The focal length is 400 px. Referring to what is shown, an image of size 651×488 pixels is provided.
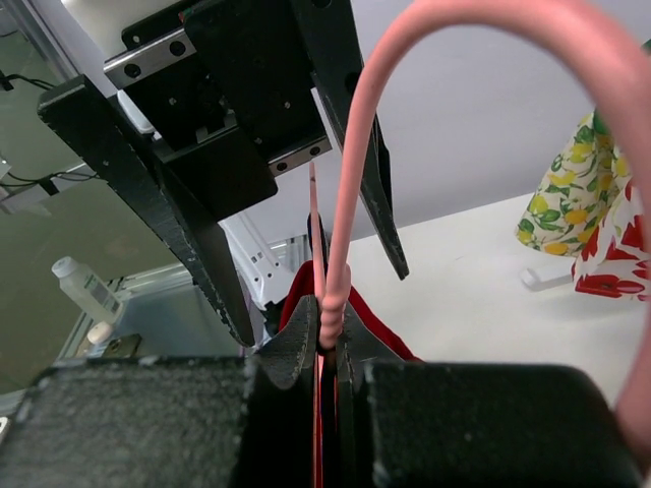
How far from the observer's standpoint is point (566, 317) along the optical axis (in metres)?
0.45

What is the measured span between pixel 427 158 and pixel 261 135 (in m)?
0.50

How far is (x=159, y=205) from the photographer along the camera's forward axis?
0.583 ft

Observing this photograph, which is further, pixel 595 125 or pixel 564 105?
pixel 564 105

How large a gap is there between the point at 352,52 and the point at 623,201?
0.24 m

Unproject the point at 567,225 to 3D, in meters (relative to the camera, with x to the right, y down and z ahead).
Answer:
(0.193, 0.027, 0.338)

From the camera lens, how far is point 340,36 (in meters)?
0.15

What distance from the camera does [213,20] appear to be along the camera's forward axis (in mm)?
155

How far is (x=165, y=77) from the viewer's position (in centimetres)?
17.5

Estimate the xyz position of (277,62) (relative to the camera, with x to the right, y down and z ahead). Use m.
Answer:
(-0.025, -0.054, 0.170)

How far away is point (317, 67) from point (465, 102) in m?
0.49

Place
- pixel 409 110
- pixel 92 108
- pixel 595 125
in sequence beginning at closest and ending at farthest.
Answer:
1. pixel 92 108
2. pixel 595 125
3. pixel 409 110

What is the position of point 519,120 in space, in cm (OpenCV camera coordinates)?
(27.4, -10.9, 61.8)

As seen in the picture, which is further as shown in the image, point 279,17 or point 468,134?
point 468,134

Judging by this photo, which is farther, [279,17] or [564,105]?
[564,105]

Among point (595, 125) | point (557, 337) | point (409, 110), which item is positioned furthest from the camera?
point (409, 110)

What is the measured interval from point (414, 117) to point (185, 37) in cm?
49.0

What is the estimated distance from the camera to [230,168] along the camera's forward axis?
0.20m

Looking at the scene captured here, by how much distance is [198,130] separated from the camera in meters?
0.19

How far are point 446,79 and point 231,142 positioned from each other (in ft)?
1.50

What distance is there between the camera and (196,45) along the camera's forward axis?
159mm

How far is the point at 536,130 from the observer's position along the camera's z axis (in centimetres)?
62.8

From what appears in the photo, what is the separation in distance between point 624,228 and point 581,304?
22.9cm
